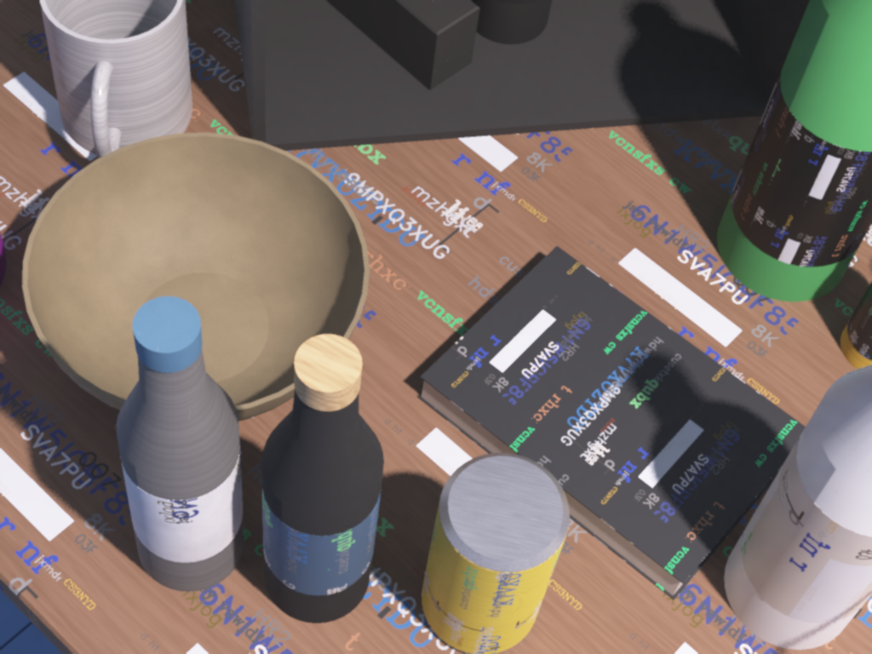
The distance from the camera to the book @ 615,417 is 92.6 cm.
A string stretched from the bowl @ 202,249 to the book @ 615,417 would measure 28.1 cm.
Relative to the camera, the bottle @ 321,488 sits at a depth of 74.0 cm.
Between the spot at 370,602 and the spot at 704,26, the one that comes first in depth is the spot at 370,602.
